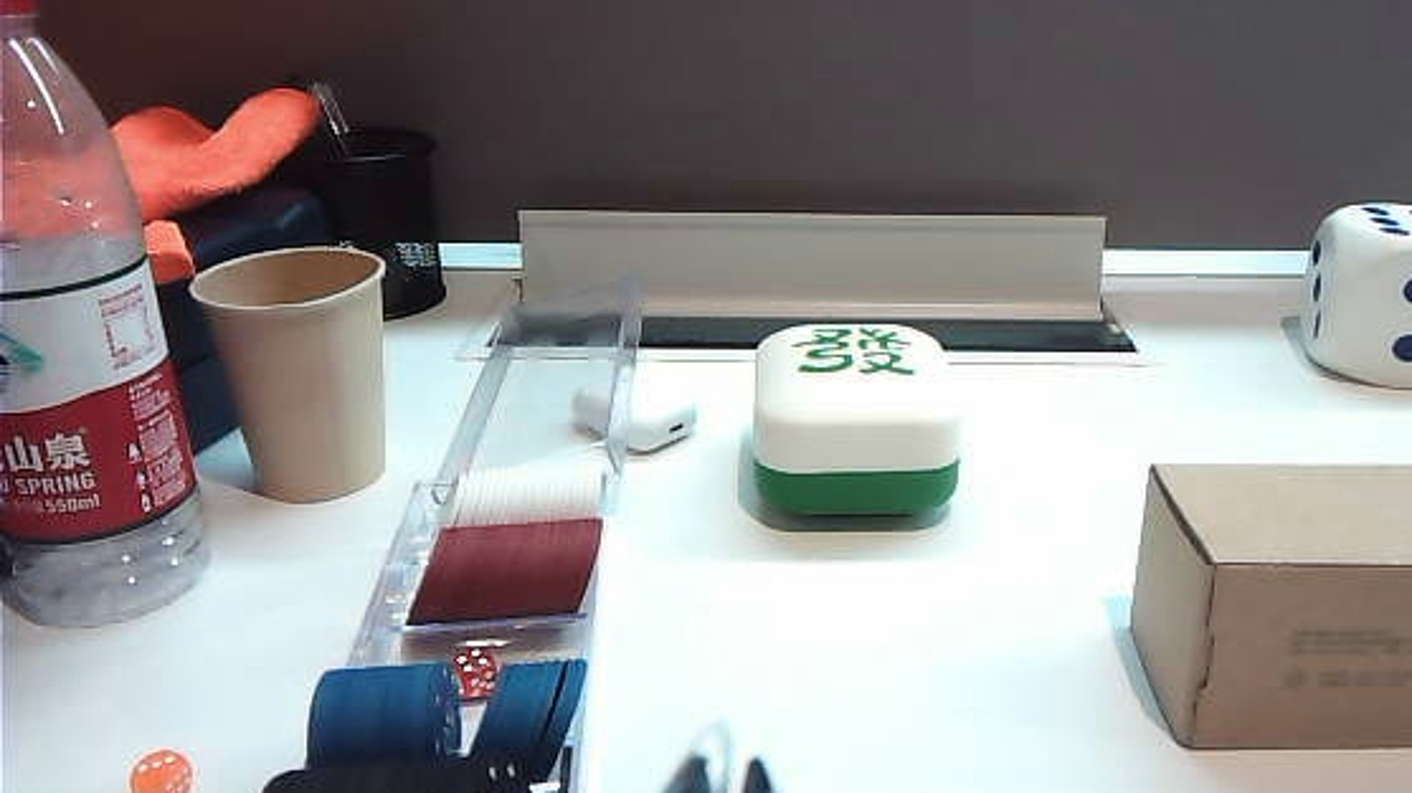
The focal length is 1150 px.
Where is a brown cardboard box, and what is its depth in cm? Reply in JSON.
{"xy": [1360, 606], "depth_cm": 34.5}
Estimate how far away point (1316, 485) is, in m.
0.383
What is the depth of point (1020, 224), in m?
0.722
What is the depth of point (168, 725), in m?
0.368
